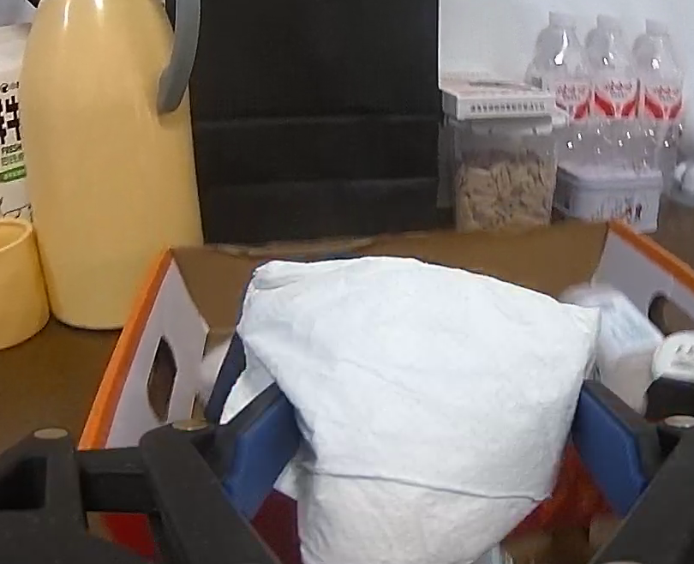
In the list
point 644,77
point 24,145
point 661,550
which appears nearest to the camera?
point 661,550

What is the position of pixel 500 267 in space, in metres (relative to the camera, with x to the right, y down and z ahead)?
(0.112, -0.011, 0.457)

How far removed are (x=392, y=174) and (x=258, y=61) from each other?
166mm

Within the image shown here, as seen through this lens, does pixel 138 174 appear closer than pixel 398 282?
No

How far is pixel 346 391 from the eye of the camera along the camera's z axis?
133 millimetres

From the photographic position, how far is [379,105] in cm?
57.6

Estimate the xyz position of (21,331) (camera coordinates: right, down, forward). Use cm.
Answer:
(-25.6, 4.2, 45.5)

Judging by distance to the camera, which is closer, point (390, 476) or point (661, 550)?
point (661, 550)

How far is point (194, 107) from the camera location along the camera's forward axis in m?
0.567

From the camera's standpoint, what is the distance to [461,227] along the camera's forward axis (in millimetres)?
626

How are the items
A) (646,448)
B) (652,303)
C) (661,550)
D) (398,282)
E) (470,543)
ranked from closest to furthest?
(661,550), (646,448), (470,543), (398,282), (652,303)

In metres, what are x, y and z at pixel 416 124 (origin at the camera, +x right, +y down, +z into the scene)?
(0.064, -0.146, 0.583)

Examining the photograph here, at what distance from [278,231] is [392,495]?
19.69 inches

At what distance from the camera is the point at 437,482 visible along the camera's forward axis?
0.125 m

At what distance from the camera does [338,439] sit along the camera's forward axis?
130 mm

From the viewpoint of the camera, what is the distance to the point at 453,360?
13.6 centimetres

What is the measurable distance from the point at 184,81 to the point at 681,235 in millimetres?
519

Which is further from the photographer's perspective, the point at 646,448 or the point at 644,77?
the point at 644,77

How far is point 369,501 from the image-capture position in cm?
12.5

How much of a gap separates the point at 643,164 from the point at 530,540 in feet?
1.785

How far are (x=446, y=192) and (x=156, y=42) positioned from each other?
1.101ft

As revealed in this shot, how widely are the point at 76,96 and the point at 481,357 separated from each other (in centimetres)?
37.9

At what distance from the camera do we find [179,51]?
1.328ft
